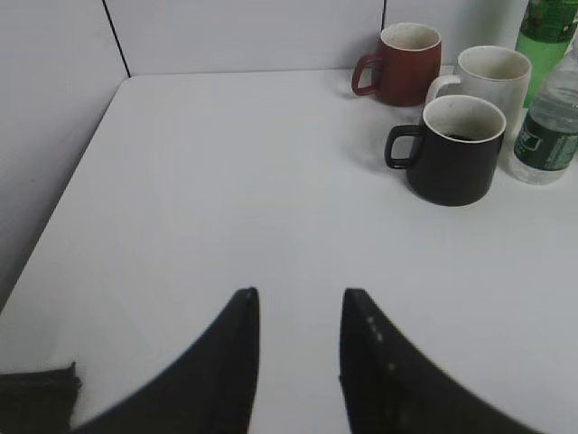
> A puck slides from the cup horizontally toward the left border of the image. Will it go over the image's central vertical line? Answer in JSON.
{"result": "yes"}
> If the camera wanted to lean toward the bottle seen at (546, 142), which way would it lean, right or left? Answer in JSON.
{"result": "right"}
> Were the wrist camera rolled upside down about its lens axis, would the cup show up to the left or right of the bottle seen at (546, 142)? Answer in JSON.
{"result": "right"}
